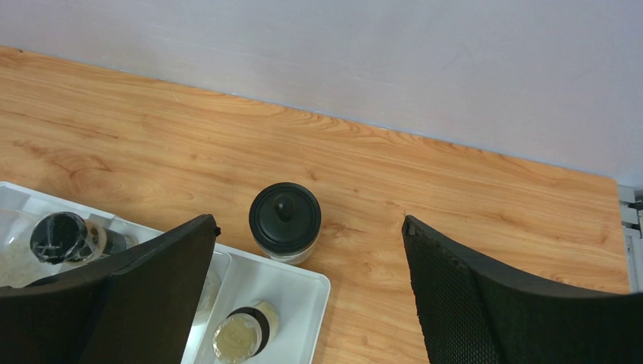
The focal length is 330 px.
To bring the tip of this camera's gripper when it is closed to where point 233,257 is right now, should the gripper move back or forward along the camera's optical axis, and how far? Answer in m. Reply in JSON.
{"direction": "forward", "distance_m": 0.194}

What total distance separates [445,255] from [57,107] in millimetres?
509

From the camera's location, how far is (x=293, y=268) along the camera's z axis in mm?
330

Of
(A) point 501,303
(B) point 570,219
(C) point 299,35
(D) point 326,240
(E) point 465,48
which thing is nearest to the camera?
(A) point 501,303

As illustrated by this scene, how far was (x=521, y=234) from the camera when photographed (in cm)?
39.9

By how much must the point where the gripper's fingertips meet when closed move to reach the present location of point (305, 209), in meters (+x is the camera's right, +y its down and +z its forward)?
(-0.006, 0.006, 0.130)

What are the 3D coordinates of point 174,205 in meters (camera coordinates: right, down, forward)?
(-0.170, 0.031, 0.385)

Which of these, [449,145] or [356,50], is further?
[449,145]

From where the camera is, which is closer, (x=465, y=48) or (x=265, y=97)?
(x=465, y=48)

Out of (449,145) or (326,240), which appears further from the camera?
(449,145)

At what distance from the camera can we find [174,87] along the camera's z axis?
0.439m

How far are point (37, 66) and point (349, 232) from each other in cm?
47.2

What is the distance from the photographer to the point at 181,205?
0.385m

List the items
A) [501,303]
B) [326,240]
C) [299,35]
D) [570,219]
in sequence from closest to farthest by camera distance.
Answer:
1. [501,303]
2. [299,35]
3. [326,240]
4. [570,219]

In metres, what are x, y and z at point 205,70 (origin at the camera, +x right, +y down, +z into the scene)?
(-0.140, -0.135, 0.404)

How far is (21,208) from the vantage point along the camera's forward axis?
0.369 m

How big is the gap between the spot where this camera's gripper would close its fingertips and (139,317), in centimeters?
7.6

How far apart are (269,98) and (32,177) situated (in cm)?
30.0

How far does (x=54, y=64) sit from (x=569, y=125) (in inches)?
25.58

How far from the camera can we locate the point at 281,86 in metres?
0.400

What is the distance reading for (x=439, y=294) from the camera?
3.97 inches

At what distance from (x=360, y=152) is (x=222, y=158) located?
0.176 metres

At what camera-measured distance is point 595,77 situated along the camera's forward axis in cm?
29.1

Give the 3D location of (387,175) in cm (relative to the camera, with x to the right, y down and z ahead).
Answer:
(8.8, -0.5, 41.5)

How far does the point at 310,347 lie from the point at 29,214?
34.6 cm

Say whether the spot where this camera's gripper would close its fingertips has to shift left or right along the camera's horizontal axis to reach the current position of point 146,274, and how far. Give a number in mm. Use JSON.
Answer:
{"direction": "left", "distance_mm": 43}

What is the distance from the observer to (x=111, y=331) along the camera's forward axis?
0.078m
